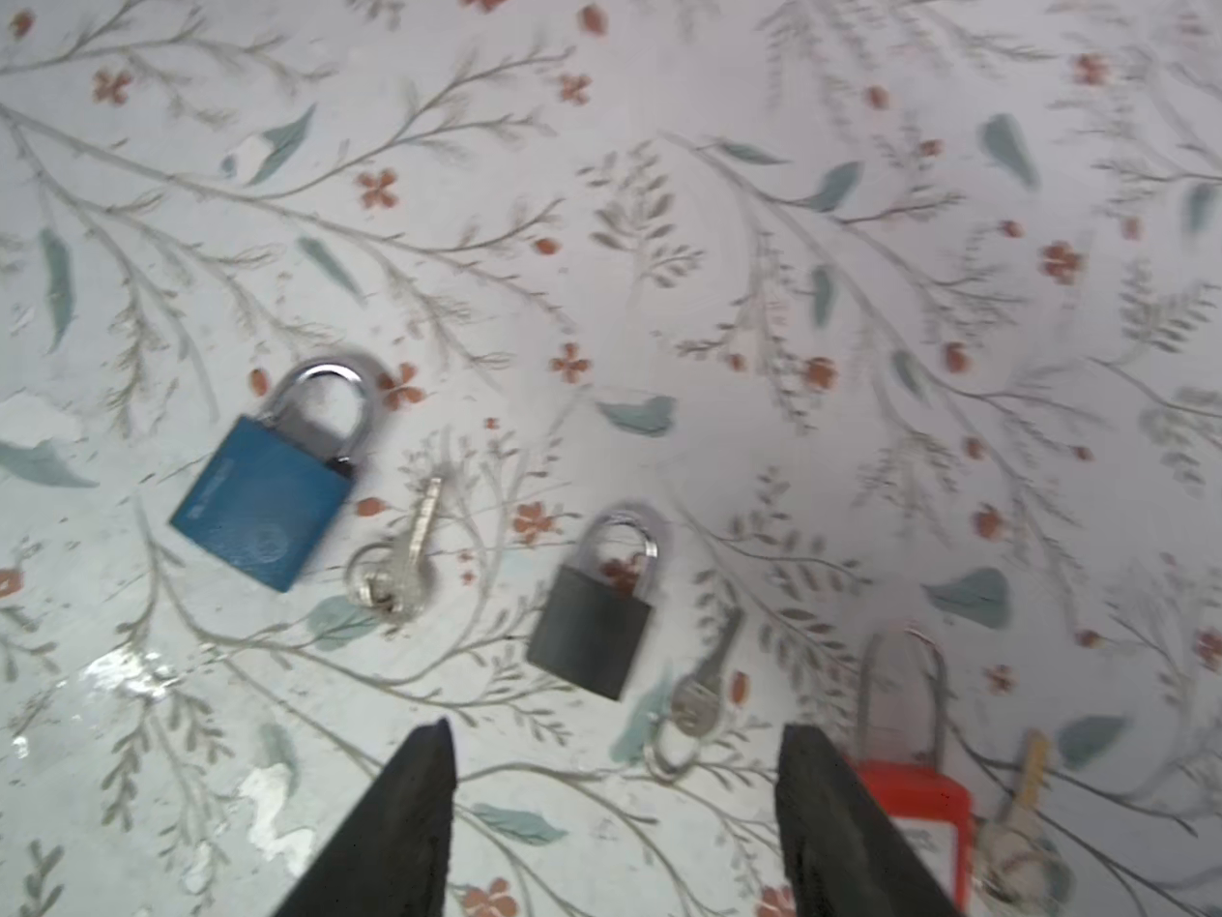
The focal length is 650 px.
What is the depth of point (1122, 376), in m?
0.248
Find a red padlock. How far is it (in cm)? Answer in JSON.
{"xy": [925, 798], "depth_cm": 19.3}
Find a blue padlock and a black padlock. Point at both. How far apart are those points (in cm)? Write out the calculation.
Blue padlock: at (268, 495), depth ≈ 18.4 cm
Black padlock: at (590, 633), depth ≈ 19.5 cm
Gap in the image plane ≈ 9.9 cm
Depth gap = 19.5 - 18.4 = 1.1 cm
Distance = sqrt(gap in the image plane^2 + depth gap^2) = sqrt(9.9^2 + 1.1^2) = 10.0 cm
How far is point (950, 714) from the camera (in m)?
0.218
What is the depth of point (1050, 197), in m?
0.255
